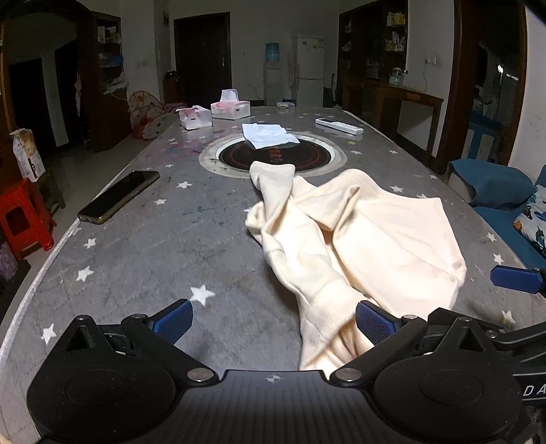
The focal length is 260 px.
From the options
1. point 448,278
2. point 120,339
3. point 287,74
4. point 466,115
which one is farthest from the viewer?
point 287,74

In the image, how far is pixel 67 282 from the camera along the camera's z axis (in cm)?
22.8

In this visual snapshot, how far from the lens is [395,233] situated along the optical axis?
0.29 m

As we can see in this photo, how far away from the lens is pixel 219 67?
3858mm

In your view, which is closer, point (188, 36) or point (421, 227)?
point (421, 227)

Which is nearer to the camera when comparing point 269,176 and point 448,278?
point 448,278

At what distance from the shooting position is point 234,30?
3.44 metres

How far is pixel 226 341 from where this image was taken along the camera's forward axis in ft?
0.63

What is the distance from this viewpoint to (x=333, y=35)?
357.5 cm

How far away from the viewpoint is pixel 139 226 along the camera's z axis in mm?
315

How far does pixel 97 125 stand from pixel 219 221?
3.80 metres

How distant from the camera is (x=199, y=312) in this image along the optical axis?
21.2cm

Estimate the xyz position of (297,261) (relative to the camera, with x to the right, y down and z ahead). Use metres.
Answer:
(0.019, 0.018, 0.214)

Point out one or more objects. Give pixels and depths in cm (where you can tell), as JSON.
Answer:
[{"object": "white cloth", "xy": [269, 135], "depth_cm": 61.0}, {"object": "cream sweatshirt", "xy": [369, 239], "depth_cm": 26.3}, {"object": "round hotplate", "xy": [273, 157], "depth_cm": 50.9}, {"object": "red stool", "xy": [24, 214]}, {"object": "remote", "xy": [339, 126], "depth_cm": 67.8}, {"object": "black phone", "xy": [119, 196], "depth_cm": 36.6}]

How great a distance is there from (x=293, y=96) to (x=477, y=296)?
477.4cm

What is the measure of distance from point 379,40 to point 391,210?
13.195 ft

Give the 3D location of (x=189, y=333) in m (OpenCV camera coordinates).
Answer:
(-0.072, 0.078, 0.195)

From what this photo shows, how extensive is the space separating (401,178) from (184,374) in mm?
490
